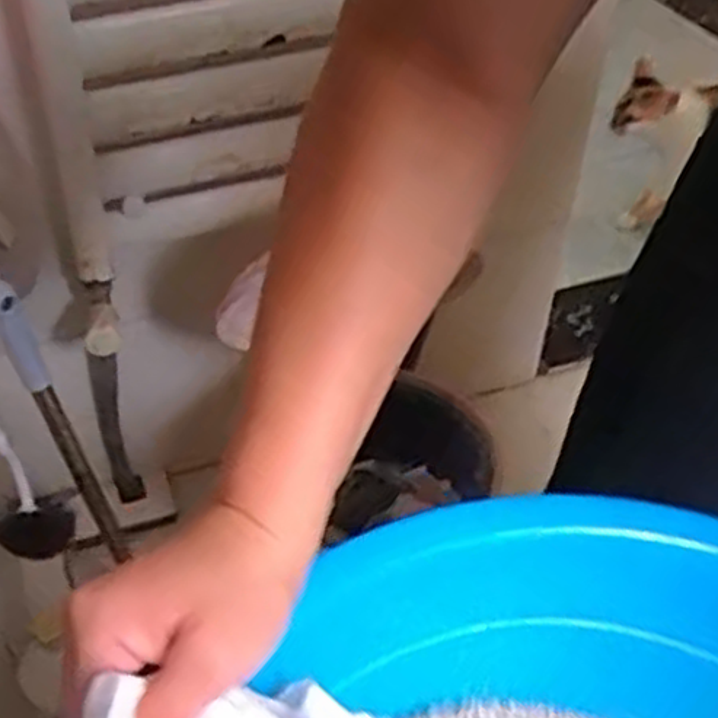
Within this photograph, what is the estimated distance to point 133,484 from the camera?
48.91 inches

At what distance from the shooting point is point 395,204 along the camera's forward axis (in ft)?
1.262

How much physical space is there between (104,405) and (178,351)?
11.3 cm

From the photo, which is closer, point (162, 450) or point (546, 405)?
point (162, 450)

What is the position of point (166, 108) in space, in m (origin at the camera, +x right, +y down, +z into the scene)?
(-0.177, -0.229, 0.881)

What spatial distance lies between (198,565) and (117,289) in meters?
0.690

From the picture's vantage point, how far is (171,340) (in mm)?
1097

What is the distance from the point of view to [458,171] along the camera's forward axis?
393 millimetres

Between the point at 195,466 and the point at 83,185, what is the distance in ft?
1.557

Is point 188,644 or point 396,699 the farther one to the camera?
point 396,699

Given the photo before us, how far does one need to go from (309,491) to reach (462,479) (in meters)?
0.627

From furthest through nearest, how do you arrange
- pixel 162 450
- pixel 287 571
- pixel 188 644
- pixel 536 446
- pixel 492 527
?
pixel 536 446, pixel 162 450, pixel 492 527, pixel 287 571, pixel 188 644

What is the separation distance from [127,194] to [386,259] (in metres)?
0.605

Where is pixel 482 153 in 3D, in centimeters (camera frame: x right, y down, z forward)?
(4.7, -8.1, 39.5)

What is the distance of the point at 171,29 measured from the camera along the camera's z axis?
83.2 centimetres

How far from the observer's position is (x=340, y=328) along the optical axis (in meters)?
0.383

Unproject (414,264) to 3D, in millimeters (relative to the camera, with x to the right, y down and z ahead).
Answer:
(21, -37, 392)

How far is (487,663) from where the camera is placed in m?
0.512

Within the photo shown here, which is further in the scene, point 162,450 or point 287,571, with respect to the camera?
point 162,450

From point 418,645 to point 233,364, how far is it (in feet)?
2.491

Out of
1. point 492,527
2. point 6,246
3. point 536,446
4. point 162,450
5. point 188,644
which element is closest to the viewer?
point 188,644

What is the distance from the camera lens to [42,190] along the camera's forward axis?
93.1cm

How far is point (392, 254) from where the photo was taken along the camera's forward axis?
387 mm
